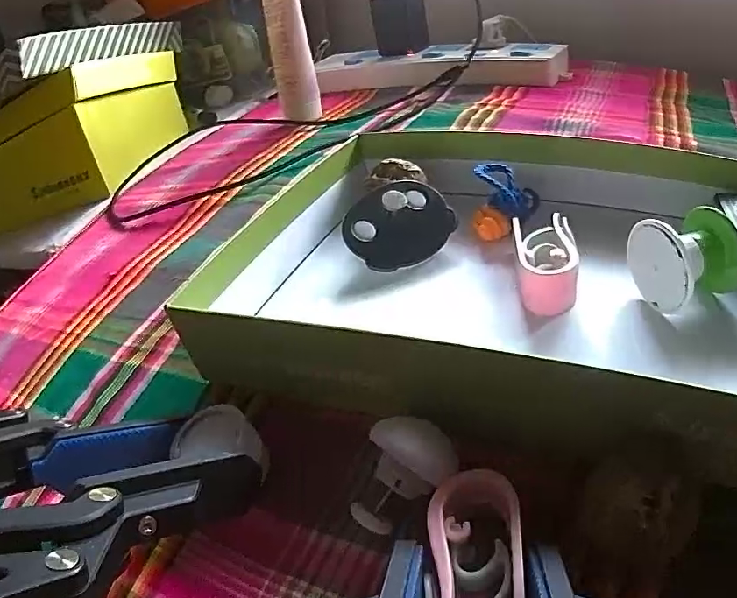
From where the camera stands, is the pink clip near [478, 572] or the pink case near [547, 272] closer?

The pink clip is nearer the lens.

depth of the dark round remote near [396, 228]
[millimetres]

Roughly 221 millimetres.

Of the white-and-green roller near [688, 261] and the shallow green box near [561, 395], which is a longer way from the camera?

The white-and-green roller, by depth.

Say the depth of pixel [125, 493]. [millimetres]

Roughly 116 millimetres from the viewpoint.

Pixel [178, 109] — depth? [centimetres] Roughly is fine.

Around 53 centimetres.

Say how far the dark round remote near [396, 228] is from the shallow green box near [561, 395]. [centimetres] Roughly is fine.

It's about 12 centimetres.

